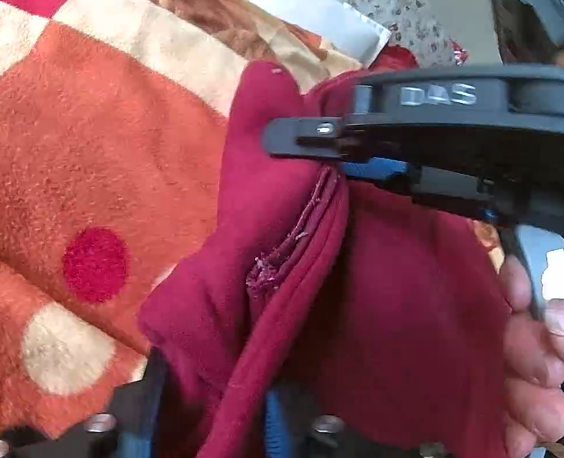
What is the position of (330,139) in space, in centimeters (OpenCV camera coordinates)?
(1.8, -3.3, 12.7)

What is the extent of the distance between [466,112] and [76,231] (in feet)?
0.465

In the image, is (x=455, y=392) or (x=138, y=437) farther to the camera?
(x=455, y=392)

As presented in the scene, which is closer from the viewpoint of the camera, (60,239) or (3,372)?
(3,372)

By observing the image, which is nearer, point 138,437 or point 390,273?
point 138,437

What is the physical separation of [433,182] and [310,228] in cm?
6.7

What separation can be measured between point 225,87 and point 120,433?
0.206 m

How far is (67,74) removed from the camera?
0.505ft

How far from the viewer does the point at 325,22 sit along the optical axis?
2.264 feet

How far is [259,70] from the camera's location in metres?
0.156

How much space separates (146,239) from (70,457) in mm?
103

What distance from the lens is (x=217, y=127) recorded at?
8.16 inches

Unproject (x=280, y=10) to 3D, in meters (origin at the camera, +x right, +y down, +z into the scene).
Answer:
(0.020, -0.456, 0.644)

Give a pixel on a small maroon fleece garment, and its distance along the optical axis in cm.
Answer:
[274,300], 10.6 cm

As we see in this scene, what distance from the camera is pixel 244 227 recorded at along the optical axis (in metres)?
0.116

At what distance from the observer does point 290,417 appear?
0.271 feet

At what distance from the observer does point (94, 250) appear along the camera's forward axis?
0.124m

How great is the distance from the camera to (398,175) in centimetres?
15.4
